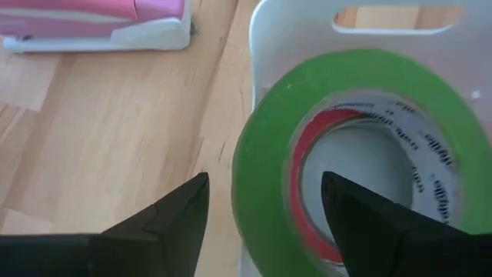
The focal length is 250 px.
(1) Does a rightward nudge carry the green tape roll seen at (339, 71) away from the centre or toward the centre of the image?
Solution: away from the centre
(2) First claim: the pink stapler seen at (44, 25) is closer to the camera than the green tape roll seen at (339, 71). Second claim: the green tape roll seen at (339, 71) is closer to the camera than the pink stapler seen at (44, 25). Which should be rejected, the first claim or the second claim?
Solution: the first claim
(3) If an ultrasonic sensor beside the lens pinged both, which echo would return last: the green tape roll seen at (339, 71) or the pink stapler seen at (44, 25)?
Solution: the pink stapler
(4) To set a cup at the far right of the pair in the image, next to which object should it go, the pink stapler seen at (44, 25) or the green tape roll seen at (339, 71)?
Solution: the green tape roll
